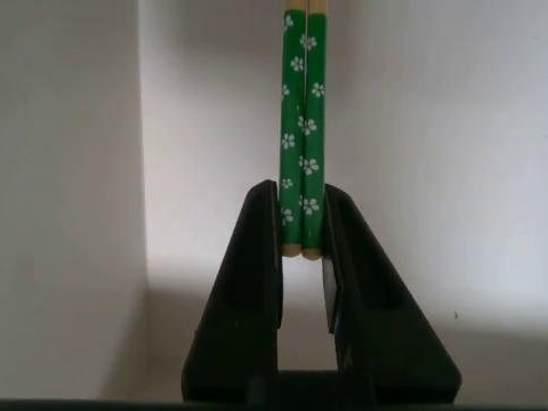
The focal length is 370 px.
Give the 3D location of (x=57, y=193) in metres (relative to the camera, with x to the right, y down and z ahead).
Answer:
(-0.083, -0.005, 0.142)

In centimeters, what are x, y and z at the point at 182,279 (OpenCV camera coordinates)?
(-5.7, 4.6, 23.2)

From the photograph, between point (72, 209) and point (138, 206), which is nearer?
point (72, 209)

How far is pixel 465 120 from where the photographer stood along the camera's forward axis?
0.615 feet

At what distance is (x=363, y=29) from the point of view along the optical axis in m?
0.18

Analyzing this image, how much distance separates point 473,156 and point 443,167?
15mm

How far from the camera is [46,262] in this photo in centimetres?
14.3

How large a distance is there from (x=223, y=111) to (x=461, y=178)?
0.425 ft

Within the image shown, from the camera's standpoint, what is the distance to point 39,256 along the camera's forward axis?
13.9 centimetres

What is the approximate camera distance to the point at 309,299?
0.733ft

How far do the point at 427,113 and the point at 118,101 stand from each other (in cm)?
15.1

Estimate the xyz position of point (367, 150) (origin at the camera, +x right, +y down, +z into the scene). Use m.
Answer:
(0.048, -0.029, 0.196)

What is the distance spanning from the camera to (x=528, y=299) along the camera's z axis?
0.711 feet

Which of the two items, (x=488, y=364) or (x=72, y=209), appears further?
(x=488, y=364)

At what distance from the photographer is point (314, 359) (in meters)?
0.24

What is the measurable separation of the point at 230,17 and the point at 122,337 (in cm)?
17.8

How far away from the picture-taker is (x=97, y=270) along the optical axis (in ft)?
0.58

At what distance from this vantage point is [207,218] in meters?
0.22

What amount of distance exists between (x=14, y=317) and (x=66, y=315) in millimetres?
30

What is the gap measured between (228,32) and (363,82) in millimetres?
70

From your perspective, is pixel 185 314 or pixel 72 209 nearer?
pixel 72 209
